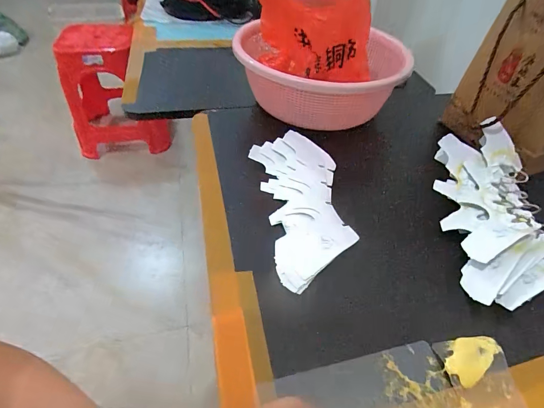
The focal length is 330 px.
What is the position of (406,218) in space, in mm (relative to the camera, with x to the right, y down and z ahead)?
(183, 20, 427)

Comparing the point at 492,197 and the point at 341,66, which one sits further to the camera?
the point at 341,66

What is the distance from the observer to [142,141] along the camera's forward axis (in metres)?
1.588

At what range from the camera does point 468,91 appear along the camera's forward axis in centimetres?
48.4

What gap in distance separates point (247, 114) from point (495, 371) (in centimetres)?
48.5

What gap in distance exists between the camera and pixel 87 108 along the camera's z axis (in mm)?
1568

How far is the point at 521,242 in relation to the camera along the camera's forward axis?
33.2 cm

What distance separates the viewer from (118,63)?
4.410 ft

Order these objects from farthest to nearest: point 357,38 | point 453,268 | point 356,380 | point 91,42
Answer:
1. point 91,42
2. point 357,38
3. point 453,268
4. point 356,380

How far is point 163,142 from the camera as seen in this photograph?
158.8cm

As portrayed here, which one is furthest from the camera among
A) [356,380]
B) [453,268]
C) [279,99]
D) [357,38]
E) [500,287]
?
[279,99]

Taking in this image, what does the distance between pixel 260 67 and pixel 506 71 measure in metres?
0.327

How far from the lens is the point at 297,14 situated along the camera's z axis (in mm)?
413

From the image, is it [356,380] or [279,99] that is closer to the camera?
[356,380]

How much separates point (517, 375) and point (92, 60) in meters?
1.621

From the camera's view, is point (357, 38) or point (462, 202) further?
point (357, 38)

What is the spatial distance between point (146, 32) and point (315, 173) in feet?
2.049

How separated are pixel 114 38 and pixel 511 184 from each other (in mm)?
1439

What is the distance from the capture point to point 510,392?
26.3 cm

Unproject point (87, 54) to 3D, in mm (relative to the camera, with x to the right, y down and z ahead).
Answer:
(-730, -598, 1359)

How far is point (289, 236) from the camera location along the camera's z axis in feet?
1.176

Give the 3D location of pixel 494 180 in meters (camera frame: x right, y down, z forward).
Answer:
(0.294, -0.032, 0.409)

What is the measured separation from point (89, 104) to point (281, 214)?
150.8 cm
